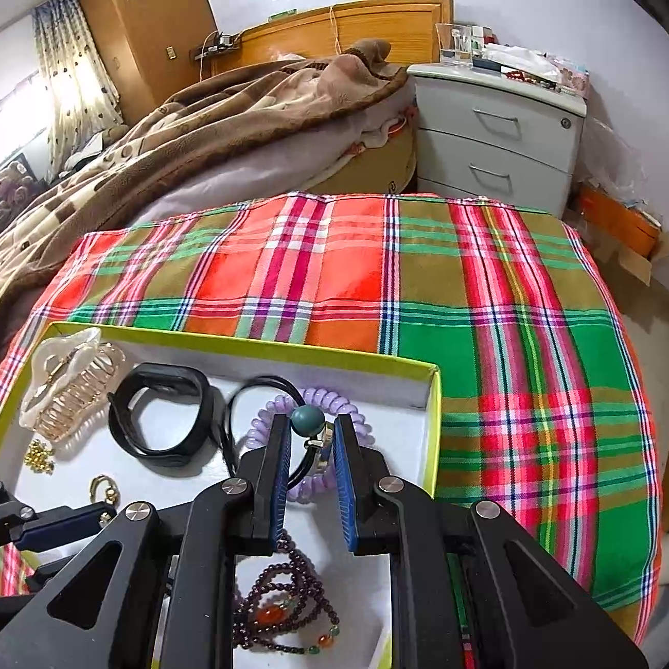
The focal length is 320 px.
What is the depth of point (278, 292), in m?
0.195
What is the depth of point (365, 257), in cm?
19.8
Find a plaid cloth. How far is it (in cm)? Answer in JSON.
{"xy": [490, 291], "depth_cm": 16.8}
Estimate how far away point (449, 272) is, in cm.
18.3
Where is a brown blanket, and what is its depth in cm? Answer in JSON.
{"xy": [244, 119], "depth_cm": 46.9}
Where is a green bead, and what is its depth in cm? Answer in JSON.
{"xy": [306, 419], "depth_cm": 12.4}
